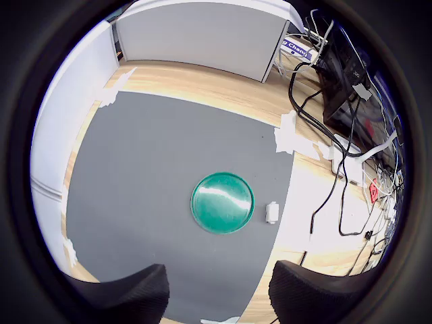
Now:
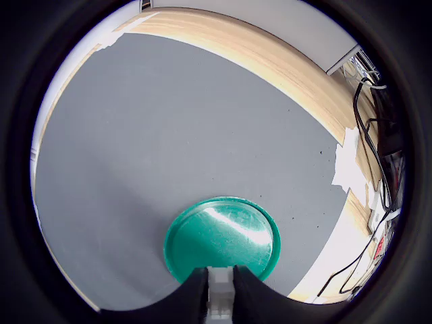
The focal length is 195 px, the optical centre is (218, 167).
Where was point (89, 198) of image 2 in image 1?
[139, 198]
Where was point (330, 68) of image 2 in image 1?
[264, 75]
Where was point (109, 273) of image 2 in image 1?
[157, 246]
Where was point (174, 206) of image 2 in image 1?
[191, 185]
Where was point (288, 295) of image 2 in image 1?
[279, 230]
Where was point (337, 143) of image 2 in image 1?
[275, 127]
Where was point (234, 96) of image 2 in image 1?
[205, 124]
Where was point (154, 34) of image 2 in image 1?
[144, 92]
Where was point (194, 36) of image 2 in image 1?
[171, 90]
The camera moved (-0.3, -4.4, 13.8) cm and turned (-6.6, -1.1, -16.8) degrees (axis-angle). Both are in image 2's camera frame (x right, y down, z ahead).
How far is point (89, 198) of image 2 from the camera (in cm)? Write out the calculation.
In image 1: (139, 198)
Lens distortion: too large to triangulate
Depth by eye: about 12.1 cm
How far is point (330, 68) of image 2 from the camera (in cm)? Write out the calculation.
In image 1: (264, 75)
Lens distortion: too large to triangulate
Depth by eye: about 15.9 cm
